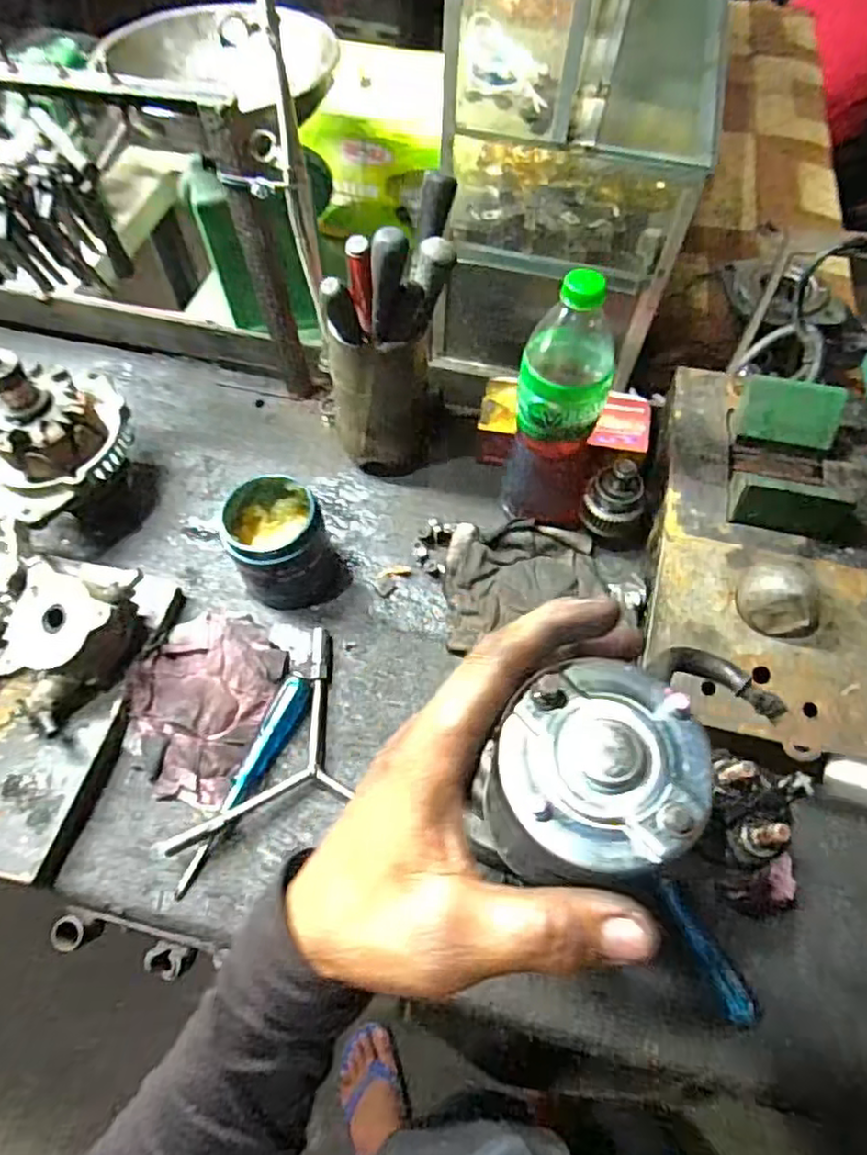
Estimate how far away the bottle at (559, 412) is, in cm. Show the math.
Edge pixels: (586, 267), (536, 523)
Actual size across the view ≈ 23.2 cm
Apparent size = √((586 − 536)² + (523 − 267)²) = 261 px
Focal length ≈ 660 px
Depth = focal length × actual size ÷ apparent size = 660 × 23.2 ÷ 261 = 58.7 cm
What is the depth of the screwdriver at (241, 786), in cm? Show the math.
Edge pixels: (301, 675), (180, 898)
Actual size across the view ≈ 21.5 cm
Apparent size = √((301 − 180)² + (898 − 675)²) = 254 px
Depth = focal length × actual size ÷ apparent size = 660 × 21.5 ÷ 254 = 55.9 cm
